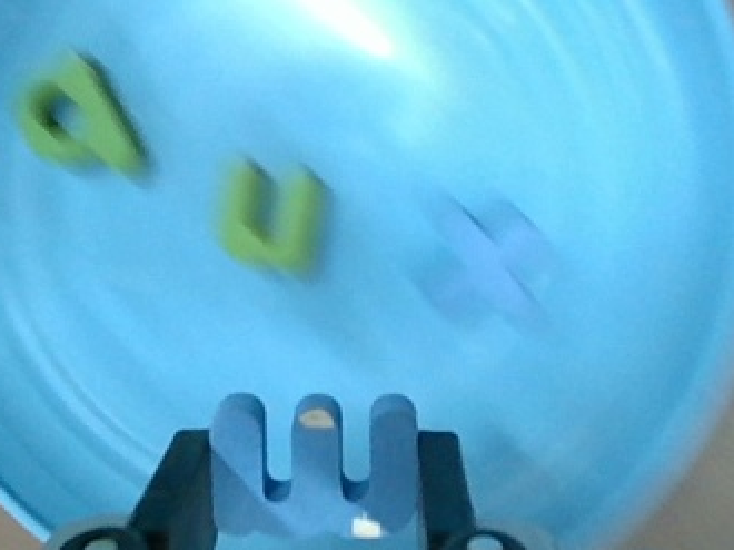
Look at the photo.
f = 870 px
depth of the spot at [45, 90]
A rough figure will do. About 8 inches.
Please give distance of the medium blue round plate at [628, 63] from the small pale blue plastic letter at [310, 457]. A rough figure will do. Estimated: 4 inches.
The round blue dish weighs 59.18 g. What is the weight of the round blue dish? 59.18 g
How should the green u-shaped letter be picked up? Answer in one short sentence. Grip it gently by its two outer sides and lift it straight up.
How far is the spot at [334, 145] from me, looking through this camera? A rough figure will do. 8 inches or so.
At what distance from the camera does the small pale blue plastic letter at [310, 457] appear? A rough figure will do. Depth: 6 inches.
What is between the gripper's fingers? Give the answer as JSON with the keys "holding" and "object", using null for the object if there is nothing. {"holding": true, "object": "blue three-pronged letter"}
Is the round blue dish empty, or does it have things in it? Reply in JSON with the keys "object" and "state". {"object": "round blue dish", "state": "has things in it"}
